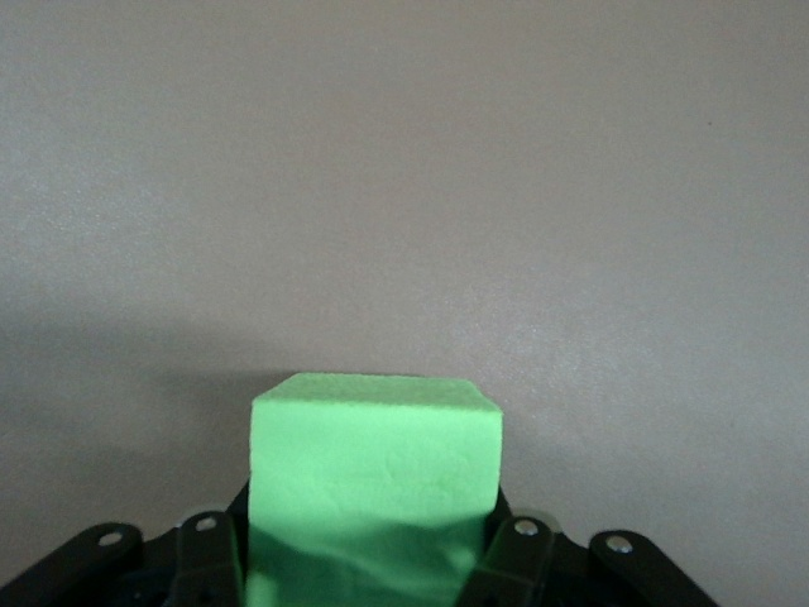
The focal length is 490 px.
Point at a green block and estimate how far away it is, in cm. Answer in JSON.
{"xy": [374, 468], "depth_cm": 11.6}
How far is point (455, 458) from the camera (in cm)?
11.8
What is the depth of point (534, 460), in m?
0.193
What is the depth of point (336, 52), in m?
0.191
